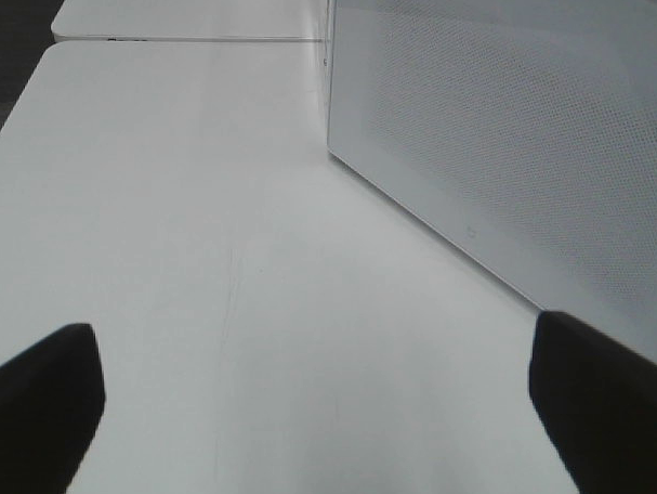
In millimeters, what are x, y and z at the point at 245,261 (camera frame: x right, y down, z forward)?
(-68, 12, 432)

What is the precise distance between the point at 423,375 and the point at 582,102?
0.652 ft

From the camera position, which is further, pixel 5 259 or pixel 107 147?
pixel 107 147

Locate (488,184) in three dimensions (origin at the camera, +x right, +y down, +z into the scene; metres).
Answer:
(0.112, -0.044, 0.376)

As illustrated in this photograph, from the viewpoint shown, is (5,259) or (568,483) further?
(5,259)

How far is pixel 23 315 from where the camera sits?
39.6 centimetres

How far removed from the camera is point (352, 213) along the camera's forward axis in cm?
46.8

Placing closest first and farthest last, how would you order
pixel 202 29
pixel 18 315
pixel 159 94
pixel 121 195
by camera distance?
pixel 18 315 < pixel 121 195 < pixel 159 94 < pixel 202 29

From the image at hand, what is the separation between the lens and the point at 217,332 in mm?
391

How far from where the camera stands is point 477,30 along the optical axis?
12.59 inches

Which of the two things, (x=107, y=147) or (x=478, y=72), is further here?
(x=107, y=147)

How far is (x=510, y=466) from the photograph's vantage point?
0.335 metres

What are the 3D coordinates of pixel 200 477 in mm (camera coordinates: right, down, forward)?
(-76, 137, 327)

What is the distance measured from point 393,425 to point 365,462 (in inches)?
1.17

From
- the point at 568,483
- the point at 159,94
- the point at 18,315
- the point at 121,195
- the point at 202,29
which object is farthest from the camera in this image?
the point at 202,29

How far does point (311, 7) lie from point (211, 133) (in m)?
0.285

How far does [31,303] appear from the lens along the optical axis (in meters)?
0.402

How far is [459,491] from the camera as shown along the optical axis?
1.068 ft

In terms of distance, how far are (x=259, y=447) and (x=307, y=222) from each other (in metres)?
0.192

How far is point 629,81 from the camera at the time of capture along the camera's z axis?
0.267 metres

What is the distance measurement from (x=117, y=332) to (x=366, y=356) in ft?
0.590

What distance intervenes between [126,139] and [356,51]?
0.256 m

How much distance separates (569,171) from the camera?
319mm
